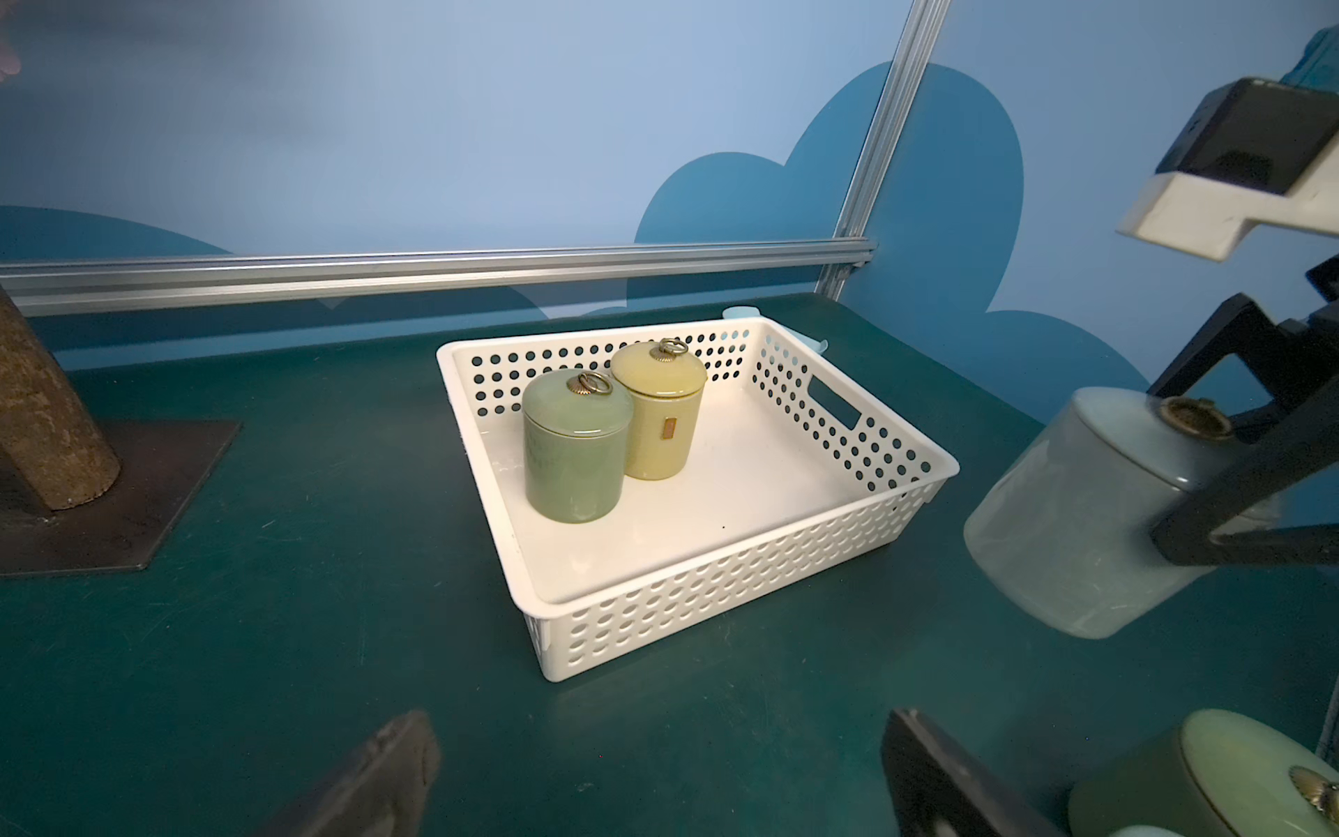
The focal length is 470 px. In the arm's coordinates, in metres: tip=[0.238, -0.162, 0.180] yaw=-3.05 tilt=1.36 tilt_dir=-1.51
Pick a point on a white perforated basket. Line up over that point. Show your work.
White perforated basket: at (797, 489)
Where the gripper would land: below the image
Error right in the image: about 0.149 m
Error up in the image: about 0.264 m
Image right, in the arm's axes = (cos(yaw), sin(yaw)) = (cos(-3.05), sin(-3.05)) = (-0.996, -0.091)
Image up, in the arm's axes = (-sin(yaw), cos(yaw)) = (0.091, -0.996)
Move = error right * image right + error up * image up = 0.149 * (-0.996, -0.091) + 0.264 * (0.091, -0.996) = (-0.124, -0.277) m
Goal = tip + move = (0.238, -0.162) + (-0.124, -0.277) = (0.114, -0.439) m
Length of the move = sqrt((-0.124)^2 + (-0.277)^2) = 0.303 m
Lined up before moving (within 0.02 m)? 0.303 >= 0.02, so no
